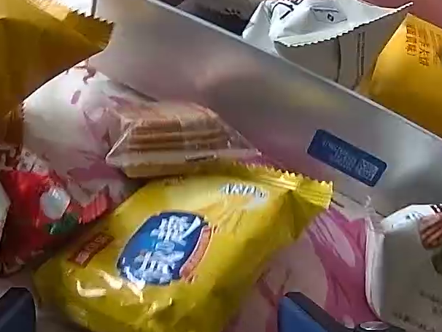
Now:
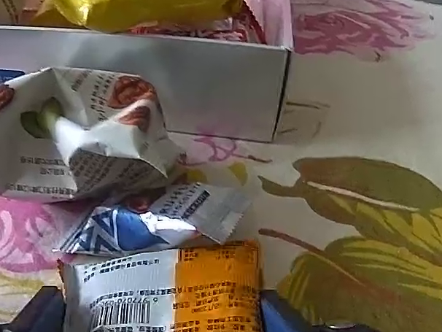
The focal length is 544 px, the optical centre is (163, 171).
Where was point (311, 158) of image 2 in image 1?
out of view
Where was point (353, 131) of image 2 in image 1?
out of view
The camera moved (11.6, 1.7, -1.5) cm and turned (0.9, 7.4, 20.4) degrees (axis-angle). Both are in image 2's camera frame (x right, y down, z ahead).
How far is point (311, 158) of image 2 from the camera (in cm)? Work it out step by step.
In image 1: out of view, so can't triangulate
Estimated depth ≈ 22.8 cm
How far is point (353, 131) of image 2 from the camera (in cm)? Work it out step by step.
In image 1: out of view, so can't triangulate
Estimated depth ≈ 24.3 cm
